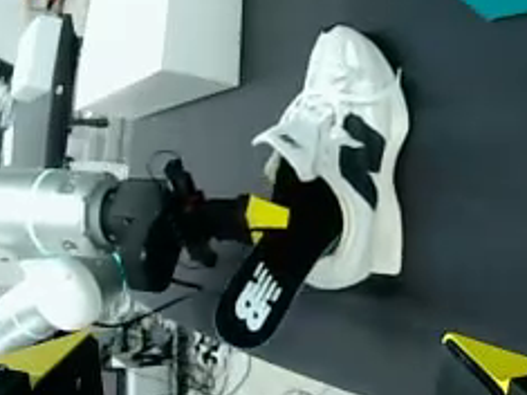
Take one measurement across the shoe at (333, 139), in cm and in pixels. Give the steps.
Real span ≈ 25.8 cm
Endpoints: (311, 49), (368, 276)
Apparent span = √((368 − 311)² + (276 − 49)²) = 234 px
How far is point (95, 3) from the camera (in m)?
0.908
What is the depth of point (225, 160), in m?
0.744
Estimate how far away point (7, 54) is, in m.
4.087
